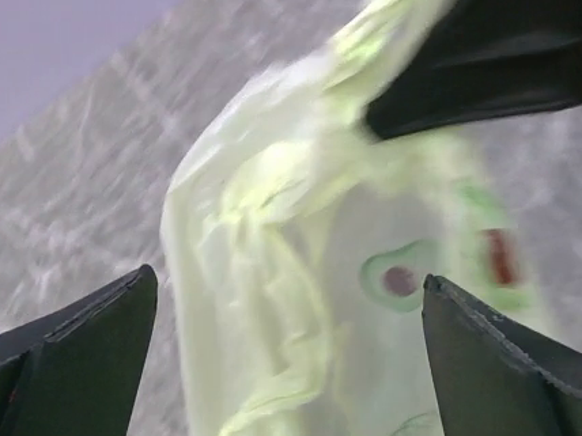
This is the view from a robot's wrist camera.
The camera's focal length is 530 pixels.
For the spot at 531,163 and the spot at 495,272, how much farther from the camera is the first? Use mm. It's 318 millimetres deeper.
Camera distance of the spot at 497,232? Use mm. The spot at 497,232 sits about 203 millimetres away.
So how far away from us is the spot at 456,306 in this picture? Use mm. Around 116 millimetres.
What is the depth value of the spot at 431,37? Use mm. Estimated at 182 millimetres.
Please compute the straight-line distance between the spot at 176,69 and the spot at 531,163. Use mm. Estimated: 424 millimetres.
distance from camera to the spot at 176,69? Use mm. Somewhere near 659 millimetres.
